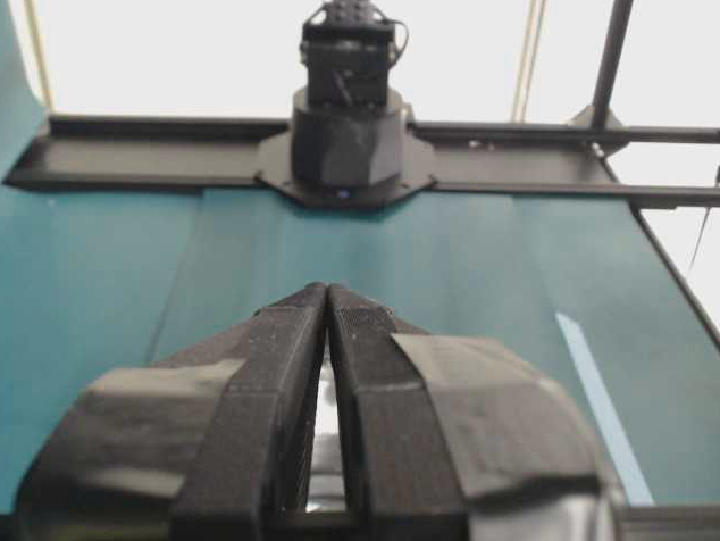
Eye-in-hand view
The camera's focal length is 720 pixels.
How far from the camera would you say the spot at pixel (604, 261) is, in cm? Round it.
Somewhere near 52cm.
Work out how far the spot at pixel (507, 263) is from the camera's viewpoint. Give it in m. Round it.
I'd estimate 0.51m.
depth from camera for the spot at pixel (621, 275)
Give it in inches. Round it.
Depth: 20in.
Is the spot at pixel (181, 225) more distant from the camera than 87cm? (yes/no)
no
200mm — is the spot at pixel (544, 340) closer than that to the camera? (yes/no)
no
